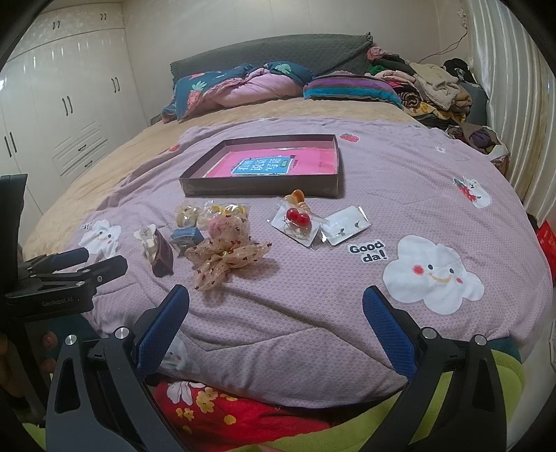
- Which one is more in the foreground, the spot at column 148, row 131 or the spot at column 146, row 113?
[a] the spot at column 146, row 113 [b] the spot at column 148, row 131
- b
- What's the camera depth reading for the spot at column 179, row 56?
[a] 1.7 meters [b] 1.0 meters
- a
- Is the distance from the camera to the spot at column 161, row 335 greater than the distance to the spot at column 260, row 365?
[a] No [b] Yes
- a
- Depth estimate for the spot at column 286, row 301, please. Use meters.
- 0.2 meters
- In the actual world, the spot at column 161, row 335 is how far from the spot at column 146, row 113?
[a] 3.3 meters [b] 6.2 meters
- a
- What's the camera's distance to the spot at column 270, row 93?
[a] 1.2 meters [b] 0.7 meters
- a
